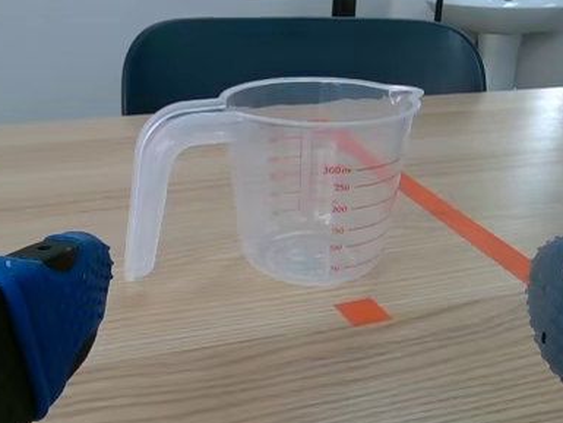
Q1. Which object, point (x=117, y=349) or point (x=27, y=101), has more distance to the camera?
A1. Point (x=27, y=101), I'd say.

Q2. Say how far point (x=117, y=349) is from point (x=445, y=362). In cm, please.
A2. 13.9 centimetres or so.

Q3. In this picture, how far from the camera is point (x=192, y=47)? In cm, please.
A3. Close to 69.5 centimetres.

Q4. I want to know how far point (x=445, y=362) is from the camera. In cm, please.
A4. Looks like 23.7 centimetres.

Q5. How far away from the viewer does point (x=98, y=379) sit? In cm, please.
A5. Approximately 22.3 centimetres.

